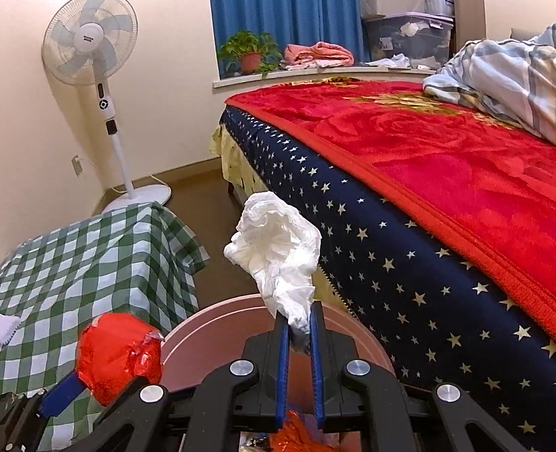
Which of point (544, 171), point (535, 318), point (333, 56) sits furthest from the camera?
point (333, 56)

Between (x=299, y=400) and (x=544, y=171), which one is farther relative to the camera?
(x=299, y=400)

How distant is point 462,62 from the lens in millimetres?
620

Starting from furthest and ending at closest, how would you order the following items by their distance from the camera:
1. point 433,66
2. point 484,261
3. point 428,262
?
point 433,66 > point 428,262 > point 484,261

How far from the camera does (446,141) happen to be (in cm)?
31.2

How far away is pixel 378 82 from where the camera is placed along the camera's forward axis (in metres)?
1.010

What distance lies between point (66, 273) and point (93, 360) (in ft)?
1.148

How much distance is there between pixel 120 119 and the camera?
4.278 feet

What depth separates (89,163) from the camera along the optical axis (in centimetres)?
128.1

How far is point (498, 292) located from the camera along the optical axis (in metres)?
0.134

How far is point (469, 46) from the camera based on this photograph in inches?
22.87

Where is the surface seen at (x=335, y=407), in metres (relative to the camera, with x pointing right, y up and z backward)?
(0.014, -0.047, -0.064)

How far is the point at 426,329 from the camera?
0.589ft

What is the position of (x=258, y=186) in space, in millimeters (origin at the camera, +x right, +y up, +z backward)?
(-39, 77, -567)

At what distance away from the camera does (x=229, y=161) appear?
837mm

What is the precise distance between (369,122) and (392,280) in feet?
0.846

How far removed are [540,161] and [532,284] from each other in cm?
27.3

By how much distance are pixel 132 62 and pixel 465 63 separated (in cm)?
144.1

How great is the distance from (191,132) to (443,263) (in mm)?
1542

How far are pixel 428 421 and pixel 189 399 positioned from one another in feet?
0.219

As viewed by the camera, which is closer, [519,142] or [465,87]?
[519,142]

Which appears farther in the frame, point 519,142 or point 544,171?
point 519,142

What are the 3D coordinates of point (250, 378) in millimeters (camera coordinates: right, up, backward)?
(-8, -42, -73)
